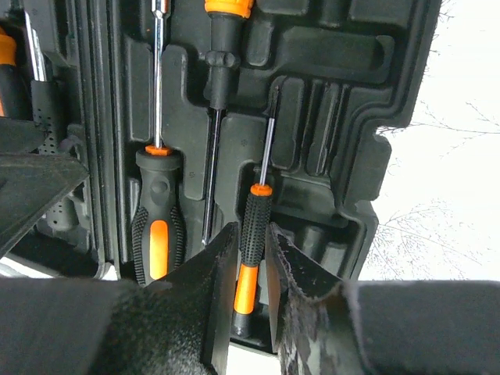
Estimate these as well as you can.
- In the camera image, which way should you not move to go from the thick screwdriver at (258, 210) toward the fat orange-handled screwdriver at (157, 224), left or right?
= right
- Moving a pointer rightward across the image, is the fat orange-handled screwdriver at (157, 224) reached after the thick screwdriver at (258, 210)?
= no
